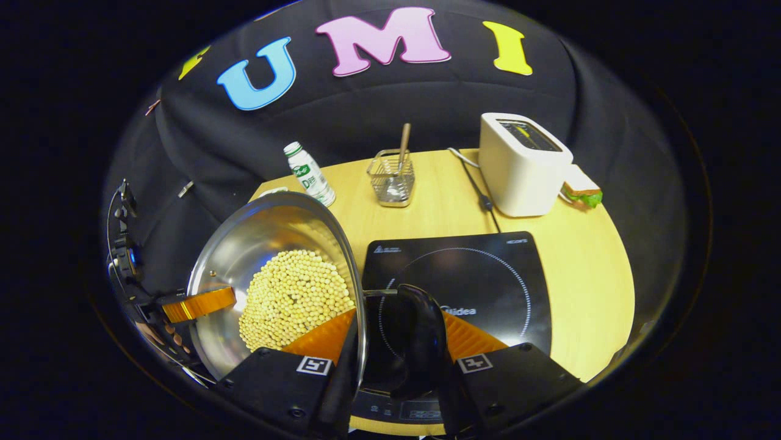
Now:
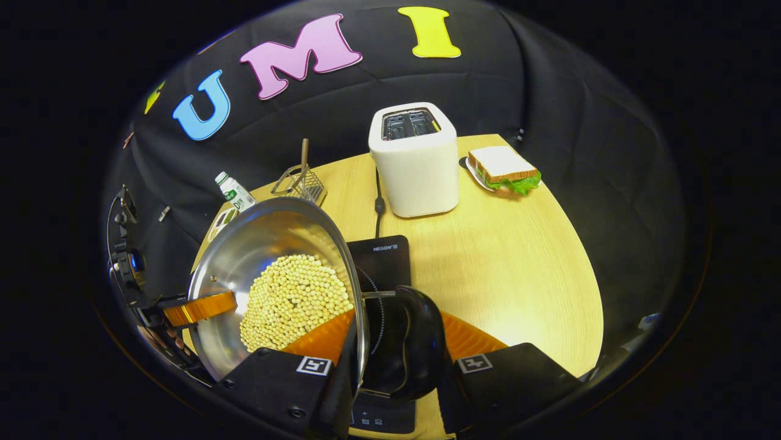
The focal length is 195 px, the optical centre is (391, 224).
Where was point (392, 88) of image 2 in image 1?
[472, 92]
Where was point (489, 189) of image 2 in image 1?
[567, 200]
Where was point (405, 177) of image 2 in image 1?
[533, 182]
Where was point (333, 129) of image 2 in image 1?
[407, 120]
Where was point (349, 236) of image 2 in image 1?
[458, 228]
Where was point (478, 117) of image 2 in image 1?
hidden
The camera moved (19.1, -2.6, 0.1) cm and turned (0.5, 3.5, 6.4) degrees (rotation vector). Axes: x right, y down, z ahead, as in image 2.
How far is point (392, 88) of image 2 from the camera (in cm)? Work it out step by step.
Match in image 1: (472, 92)
Lens distortion: too large to triangulate
Estimated depth ≈ 52.0 cm
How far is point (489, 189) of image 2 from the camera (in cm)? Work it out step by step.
Match in image 1: (567, 200)
Lens distortion: too large to triangulate
Estimated depth ≈ 32.6 cm
